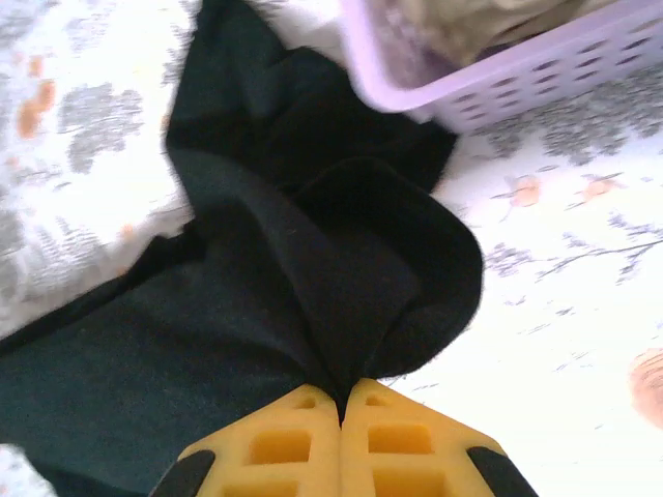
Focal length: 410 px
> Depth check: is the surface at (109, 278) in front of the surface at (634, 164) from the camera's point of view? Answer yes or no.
No.
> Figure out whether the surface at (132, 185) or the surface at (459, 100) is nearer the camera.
The surface at (459, 100).
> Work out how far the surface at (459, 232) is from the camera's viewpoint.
18 centimeters.
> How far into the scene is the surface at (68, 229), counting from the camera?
38 centimeters.
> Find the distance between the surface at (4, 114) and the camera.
44 centimeters.
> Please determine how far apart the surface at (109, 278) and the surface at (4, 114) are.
26 centimeters.
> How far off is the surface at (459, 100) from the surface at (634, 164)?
9 centimeters.
